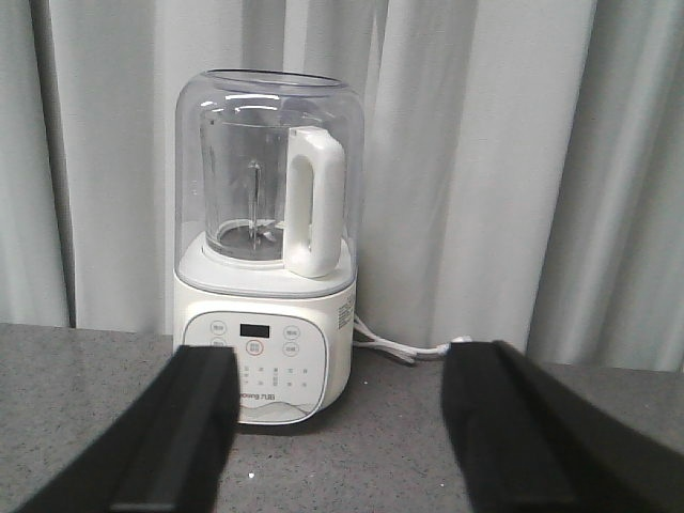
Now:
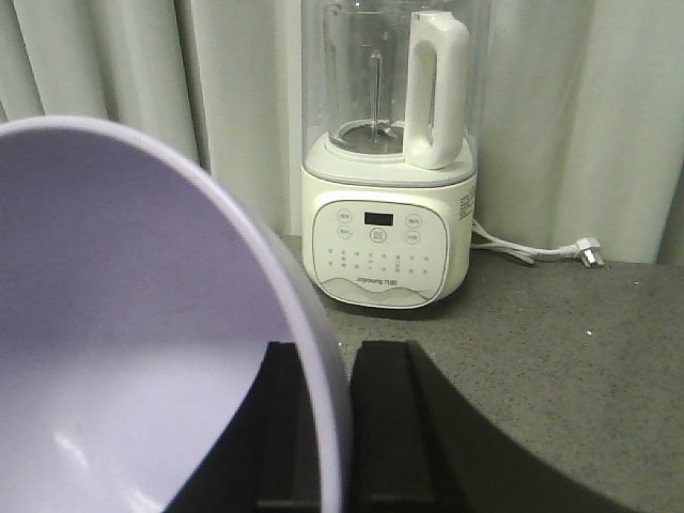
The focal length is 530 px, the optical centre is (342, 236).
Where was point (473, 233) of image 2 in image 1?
[356, 332]
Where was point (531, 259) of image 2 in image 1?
[411, 358]
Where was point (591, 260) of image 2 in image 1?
hidden
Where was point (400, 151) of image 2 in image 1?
[279, 256]
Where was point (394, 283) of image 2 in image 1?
[272, 398]
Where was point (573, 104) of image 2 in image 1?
[444, 211]
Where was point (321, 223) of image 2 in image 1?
[192, 335]
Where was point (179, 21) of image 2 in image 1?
[44, 109]
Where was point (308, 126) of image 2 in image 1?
[183, 225]
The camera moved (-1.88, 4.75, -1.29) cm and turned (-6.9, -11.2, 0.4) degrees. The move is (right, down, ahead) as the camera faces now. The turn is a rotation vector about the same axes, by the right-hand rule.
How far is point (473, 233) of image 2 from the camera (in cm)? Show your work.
Same point in image 1: (356, 332)
Lens distortion: small
Corrected for the turn = (356, 332) rotated by (6.9, 11.2, -0.4) degrees = (461, 268)
Disparity in y = 268 − 233 = 35 px
Pixels from centre = 268 − 236 = 32 px
Depth = (focal length × move down − pixels from centre × move ahead) ÷ disparity = (530 × 4.75 − 32 × (-1.29)) ÷ 35 = (2517.5 − (-41.28)) ÷ 35 = 2558.78 ÷ 35 = 73.1 cm
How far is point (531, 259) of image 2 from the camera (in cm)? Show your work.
Same point in image 1: (411, 358)
Lens distortion: small
Corrected for the turn = (411, 358) rotated by (6.9, 11.2, -0.4) degrees = (519, 295)
Disparity in y = 295 − 259 = 36 px
Pixels from centre = 295 − 236 = 59 px
Depth = (focal length × move down − pixels from centre × move ahead) ÷ disparity = (530 × 4.75 − 59 × (-1.29)) ÷ 36 = (2517.5 − (-76.11)) ÷ 36 = 2593.61 ÷ 36 = 72.0 cm
